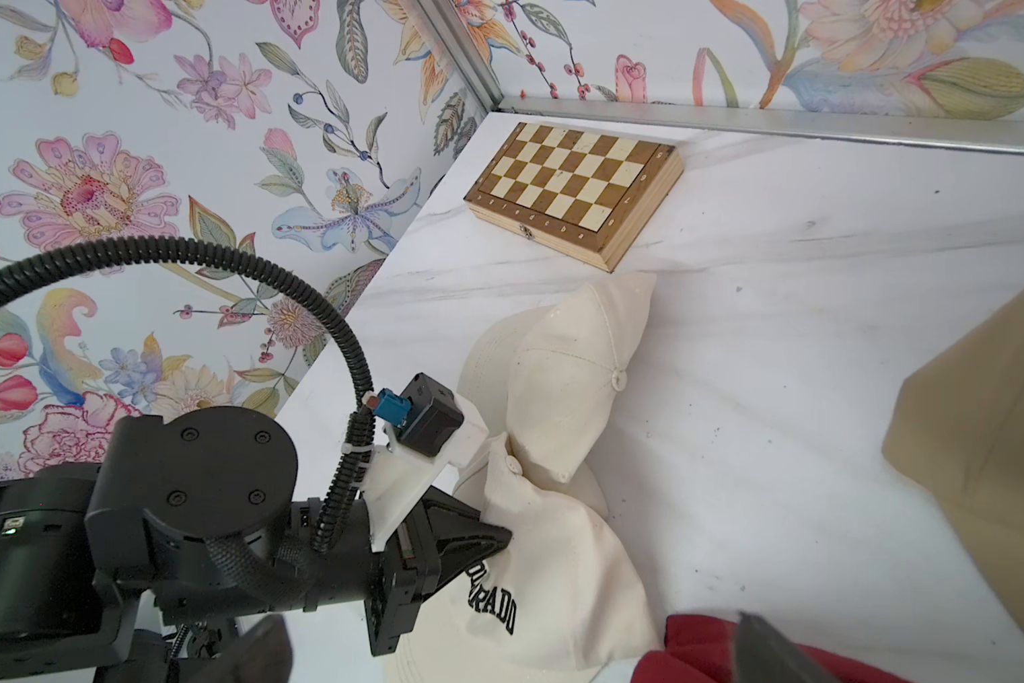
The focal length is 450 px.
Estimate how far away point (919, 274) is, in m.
0.299
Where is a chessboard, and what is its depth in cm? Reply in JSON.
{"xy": [575, 189], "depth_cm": 46.4}
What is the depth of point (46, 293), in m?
0.518
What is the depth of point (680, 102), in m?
0.498
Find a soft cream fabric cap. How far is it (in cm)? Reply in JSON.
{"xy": [517, 634], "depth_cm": 29.8}
